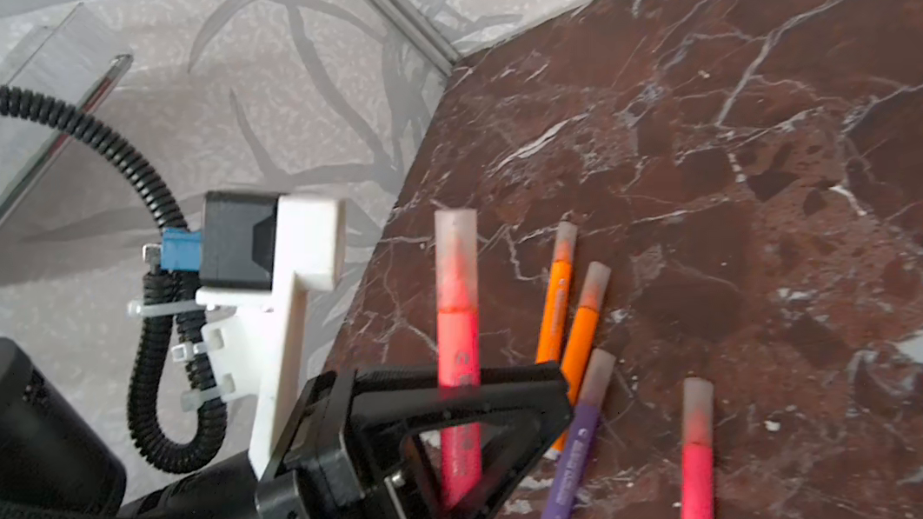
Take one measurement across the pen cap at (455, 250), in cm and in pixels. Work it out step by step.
Actual size ≈ 3.5 cm
Opposite edges: (455, 210), (457, 310)
Size in pixels = √((457 - 455)² + (310 - 210)²) = 100 px
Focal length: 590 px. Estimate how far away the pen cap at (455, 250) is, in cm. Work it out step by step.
Distance from the camera = focal length × actual size / size in pixels = 590 × 3.5 / 100 = 20.6 cm
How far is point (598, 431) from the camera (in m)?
0.378
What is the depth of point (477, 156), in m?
0.659
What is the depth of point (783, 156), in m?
0.385
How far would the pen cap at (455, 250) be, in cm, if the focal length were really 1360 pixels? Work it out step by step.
Distance from the camera = focal length × actual size / size in pixels = 1360 × 3.5 / 100 = 47.6 cm
